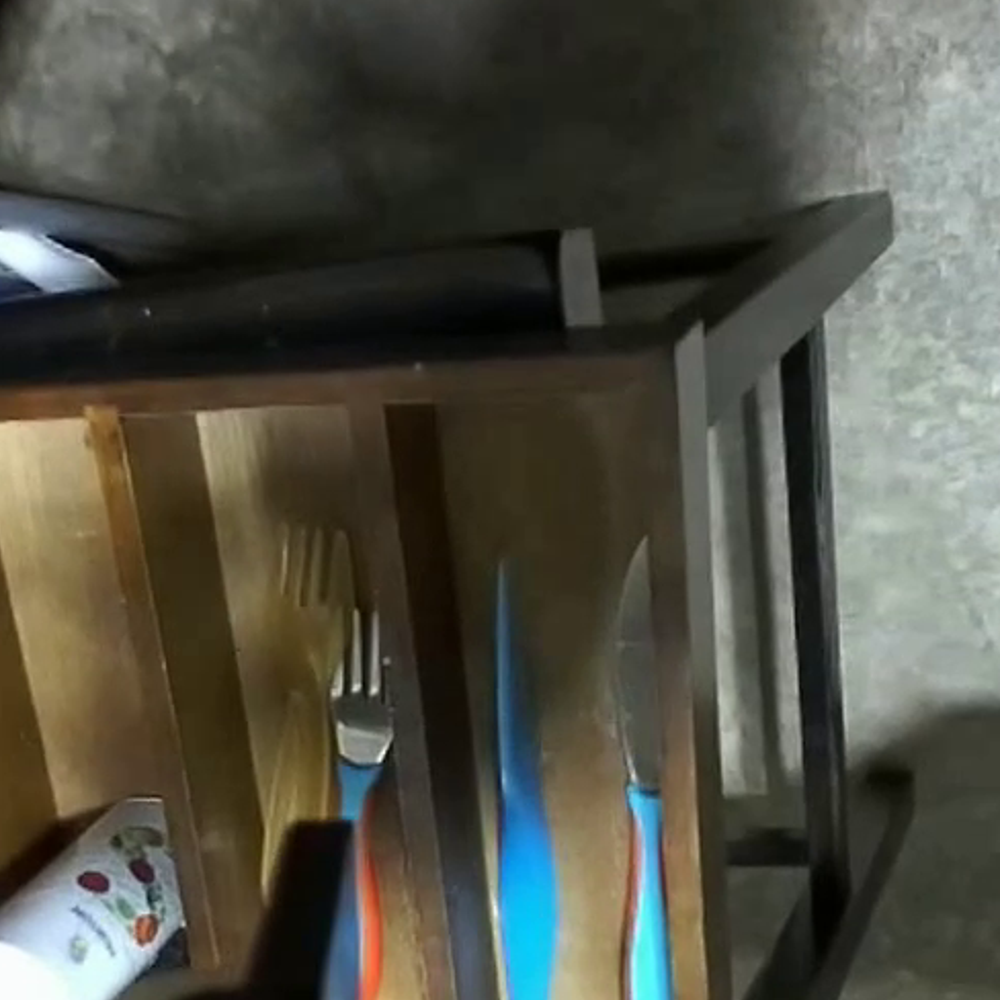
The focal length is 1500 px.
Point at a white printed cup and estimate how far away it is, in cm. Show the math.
Pixel: (54, 955)
Edges: (24, 889), (118, 995)
Size in pixels = sqrt((118 - 24)**2 + (995 - 889)**2) = 142 px
Physical size ~ 3.9 cm
Depth = focal length * physical size / size in pixels = 1500 * 3.9 / 142 = 41.2 cm
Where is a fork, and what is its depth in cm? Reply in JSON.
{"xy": [363, 726], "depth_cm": 41.5}
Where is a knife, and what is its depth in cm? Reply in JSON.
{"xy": [636, 654], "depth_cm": 39.6}
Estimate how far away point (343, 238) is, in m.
1.092
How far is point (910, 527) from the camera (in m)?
1.048
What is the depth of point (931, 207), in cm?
98.5
